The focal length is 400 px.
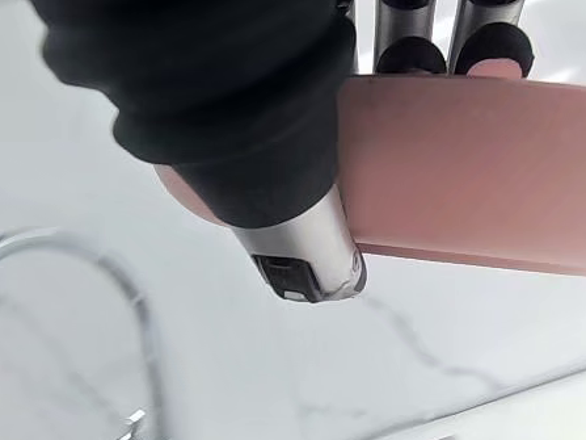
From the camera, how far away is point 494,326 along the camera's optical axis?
0.39 meters

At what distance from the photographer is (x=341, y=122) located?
0.08 m

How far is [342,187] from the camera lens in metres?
0.09

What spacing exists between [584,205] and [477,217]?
0.02m

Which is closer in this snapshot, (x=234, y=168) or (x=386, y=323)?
(x=234, y=168)

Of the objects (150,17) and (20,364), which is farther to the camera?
(20,364)

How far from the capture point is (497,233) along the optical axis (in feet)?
0.28

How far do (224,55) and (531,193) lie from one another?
0.07 m

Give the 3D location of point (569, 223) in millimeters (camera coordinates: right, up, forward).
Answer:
(58, -1, 80)

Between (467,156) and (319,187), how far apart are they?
33 millimetres

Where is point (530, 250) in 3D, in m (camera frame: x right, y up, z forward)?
(0.054, -0.007, 0.086)

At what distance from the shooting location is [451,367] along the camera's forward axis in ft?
1.32

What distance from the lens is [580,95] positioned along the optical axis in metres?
0.07

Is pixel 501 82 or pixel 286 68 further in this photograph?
pixel 501 82

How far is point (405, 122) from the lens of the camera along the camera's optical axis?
0.08 metres

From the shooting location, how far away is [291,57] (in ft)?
0.17

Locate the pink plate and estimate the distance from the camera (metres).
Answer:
(526,185), 0.078 metres

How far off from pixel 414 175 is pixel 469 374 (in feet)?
1.28
